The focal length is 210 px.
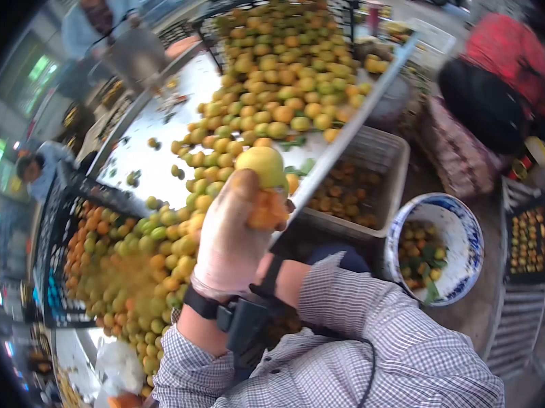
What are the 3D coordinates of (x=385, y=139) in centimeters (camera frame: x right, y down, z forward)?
(38.6, -23.0, 62.5)

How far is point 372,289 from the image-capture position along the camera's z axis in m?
0.268

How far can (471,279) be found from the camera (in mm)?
349

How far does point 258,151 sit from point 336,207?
2.232ft

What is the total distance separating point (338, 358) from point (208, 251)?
0.222 metres

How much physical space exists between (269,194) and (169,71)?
1.064 metres

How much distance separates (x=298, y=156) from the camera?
1.773ft

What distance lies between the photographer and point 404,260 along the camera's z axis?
0.628 meters

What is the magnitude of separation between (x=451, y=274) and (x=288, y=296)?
23.18 inches

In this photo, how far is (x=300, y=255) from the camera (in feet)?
2.495

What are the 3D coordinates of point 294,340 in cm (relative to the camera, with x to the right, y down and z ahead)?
(4.2, 29.6, 38.3)

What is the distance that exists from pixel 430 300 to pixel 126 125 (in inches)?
54.31

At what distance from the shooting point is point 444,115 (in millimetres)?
534

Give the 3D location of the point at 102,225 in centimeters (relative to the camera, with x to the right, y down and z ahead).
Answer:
(-55.8, 6.2, 51.6)

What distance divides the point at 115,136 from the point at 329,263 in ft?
3.693

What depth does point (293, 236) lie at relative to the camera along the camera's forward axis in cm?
78.1

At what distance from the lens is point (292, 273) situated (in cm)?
31.6

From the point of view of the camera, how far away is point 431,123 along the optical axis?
1.970ft
